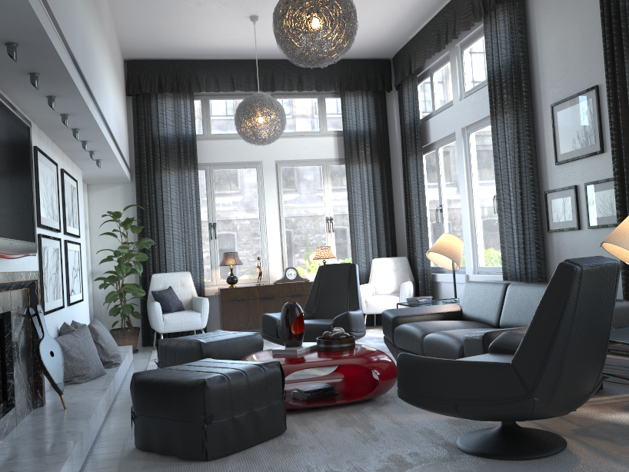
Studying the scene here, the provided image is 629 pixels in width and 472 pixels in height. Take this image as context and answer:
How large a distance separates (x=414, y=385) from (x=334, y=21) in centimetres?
239

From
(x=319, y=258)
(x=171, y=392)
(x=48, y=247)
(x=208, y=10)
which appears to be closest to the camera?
(x=171, y=392)

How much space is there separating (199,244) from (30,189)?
428 centimetres

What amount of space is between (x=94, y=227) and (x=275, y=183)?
2.15 meters

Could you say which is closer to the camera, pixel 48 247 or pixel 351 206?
pixel 48 247

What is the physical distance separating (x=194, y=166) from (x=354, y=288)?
2951mm

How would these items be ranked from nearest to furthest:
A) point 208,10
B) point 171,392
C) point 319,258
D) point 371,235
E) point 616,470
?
point 616,470 < point 171,392 < point 208,10 < point 319,258 < point 371,235

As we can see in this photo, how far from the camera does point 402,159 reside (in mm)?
8262

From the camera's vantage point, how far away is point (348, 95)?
8.34 m

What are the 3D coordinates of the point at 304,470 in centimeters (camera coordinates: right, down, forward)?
(-4, 99, 288)

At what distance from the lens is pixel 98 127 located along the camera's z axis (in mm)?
4762

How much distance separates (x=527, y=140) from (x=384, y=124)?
10.5ft

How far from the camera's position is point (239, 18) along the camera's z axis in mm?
6751

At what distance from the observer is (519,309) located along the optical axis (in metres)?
4.39

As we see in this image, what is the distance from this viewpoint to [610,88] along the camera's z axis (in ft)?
14.0

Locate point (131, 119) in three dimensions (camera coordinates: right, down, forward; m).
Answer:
(-2.13, -1.36, 7.95)

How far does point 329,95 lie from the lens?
842 cm

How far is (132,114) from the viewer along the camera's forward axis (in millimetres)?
7955

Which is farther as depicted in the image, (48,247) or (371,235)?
(371,235)

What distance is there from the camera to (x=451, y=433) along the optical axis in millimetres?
3249

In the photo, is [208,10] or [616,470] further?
[208,10]

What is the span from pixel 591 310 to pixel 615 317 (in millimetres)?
1255

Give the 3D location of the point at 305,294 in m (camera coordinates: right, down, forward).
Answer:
(-0.10, 0.66, 7.76)
